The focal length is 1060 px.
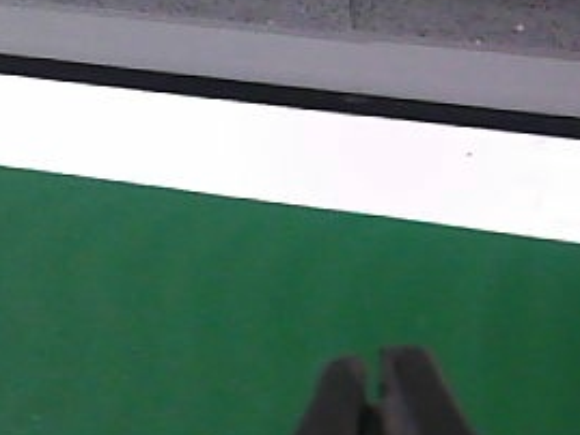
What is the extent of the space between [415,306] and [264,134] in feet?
0.776

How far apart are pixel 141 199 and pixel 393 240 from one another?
0.109m

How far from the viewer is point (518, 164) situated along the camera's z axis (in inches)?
21.76

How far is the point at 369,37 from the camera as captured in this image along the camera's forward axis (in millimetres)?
563

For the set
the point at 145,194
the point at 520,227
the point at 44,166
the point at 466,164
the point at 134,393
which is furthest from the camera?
the point at 44,166

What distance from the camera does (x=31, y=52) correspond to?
667 millimetres

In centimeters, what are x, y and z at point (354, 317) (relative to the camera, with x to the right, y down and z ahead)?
(2.3, 3.6, 37.9)

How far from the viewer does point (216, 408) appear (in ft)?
1.163

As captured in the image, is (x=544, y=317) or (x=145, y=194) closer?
(x=544, y=317)

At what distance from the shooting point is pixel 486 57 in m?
0.556

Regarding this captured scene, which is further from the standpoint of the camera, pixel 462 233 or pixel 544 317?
pixel 462 233

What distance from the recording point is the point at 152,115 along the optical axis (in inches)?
24.49

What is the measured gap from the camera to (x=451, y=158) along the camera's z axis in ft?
1.842

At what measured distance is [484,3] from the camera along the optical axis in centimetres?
52.2

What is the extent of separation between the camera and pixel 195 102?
628 millimetres

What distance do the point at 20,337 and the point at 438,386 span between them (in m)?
0.310

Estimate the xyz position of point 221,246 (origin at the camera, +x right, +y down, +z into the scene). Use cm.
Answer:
(-2.7, 1.1, 41.6)

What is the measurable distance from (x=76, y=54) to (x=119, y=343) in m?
0.317

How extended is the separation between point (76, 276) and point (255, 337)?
7.9cm

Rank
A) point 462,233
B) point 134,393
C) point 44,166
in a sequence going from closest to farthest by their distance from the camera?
1. point 134,393
2. point 462,233
3. point 44,166

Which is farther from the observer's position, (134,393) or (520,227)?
(520,227)

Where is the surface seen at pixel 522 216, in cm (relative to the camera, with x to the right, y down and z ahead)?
(11.6, 0.0, 52.1)

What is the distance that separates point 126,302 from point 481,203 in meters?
0.209
